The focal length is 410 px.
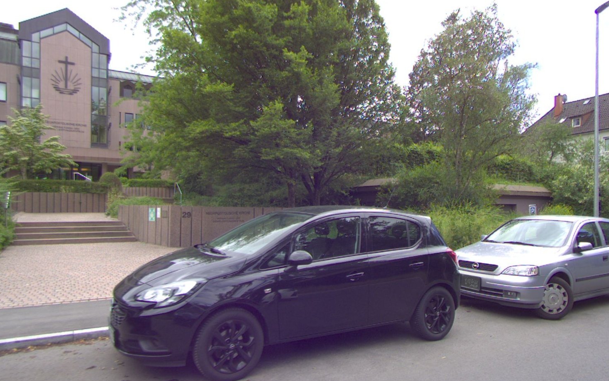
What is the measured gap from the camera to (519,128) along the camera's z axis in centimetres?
1585

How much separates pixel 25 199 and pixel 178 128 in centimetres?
839

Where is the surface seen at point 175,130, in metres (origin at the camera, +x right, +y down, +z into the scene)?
(-4.96, -2.21, 15.77)

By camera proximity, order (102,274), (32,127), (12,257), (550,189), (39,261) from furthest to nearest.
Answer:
1. (550,189)
2. (32,127)
3. (12,257)
4. (39,261)
5. (102,274)

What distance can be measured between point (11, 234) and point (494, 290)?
13.1 metres

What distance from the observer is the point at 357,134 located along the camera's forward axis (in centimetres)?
1830

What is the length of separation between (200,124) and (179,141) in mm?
1576

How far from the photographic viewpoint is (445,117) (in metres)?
16.3

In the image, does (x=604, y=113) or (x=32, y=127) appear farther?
(x=604, y=113)

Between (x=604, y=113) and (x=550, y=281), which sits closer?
(x=550, y=281)

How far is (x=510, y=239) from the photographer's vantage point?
21.7 ft

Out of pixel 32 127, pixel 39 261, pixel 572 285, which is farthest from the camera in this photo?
pixel 32 127

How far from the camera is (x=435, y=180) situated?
796 inches

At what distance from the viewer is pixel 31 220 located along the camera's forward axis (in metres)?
13.1

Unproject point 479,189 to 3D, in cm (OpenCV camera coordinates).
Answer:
(903, -4, 2120)

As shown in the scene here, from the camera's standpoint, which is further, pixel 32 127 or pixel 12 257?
pixel 32 127

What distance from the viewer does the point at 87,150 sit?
39.2m

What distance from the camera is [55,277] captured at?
22.2 feet

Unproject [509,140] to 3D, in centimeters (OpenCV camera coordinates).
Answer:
(911, -212, 1839)

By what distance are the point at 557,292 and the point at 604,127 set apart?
142ft

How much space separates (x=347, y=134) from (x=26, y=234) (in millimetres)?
11024

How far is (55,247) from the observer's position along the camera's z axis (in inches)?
421

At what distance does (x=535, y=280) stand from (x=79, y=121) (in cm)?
4395
